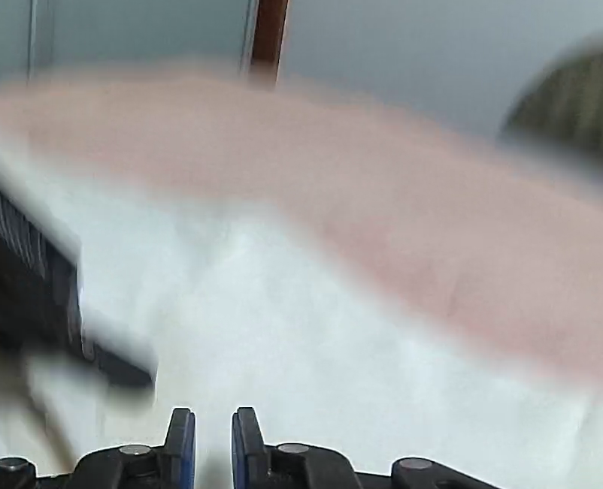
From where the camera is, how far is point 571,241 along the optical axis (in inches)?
20.30

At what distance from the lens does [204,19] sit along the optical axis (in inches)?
58.95

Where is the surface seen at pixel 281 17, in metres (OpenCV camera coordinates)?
(-0.046, -0.736, 1.734)

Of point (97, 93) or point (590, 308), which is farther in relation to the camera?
point (97, 93)

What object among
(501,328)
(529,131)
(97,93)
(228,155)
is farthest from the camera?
(529,131)

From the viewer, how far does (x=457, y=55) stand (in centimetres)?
154.9

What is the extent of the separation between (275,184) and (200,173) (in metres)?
0.07

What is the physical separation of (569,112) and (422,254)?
1216 millimetres

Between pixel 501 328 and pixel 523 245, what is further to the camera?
pixel 523 245

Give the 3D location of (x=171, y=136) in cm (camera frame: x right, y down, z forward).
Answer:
(-12.5, -10.7, 53.7)

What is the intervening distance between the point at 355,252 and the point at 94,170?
219mm

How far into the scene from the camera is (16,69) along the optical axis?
965 mm

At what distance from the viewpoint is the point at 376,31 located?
1644mm

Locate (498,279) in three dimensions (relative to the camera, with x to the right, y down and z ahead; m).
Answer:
(0.152, 0.024, 0.418)

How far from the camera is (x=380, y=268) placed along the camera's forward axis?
0.40 metres

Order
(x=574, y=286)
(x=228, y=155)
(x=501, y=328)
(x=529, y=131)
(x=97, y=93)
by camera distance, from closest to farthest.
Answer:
(x=501, y=328) < (x=574, y=286) < (x=228, y=155) < (x=97, y=93) < (x=529, y=131)

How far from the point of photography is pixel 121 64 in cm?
125.5

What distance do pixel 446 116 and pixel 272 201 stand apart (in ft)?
4.25

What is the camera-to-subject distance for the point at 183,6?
1.39m

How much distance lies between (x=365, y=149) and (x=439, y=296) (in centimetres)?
27.3

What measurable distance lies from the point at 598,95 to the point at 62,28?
1.32m

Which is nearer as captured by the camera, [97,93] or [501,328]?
[501,328]

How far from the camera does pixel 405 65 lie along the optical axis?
1635 millimetres
